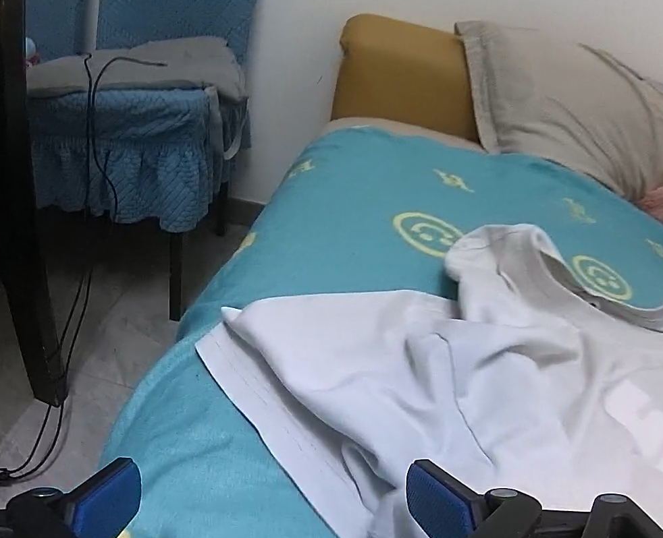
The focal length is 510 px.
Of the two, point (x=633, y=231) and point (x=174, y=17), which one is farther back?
point (x=174, y=17)
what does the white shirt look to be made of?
soft fabric, maybe cotton
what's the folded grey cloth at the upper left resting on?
the blue-covered chair
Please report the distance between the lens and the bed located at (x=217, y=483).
20.6 cm
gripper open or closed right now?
open
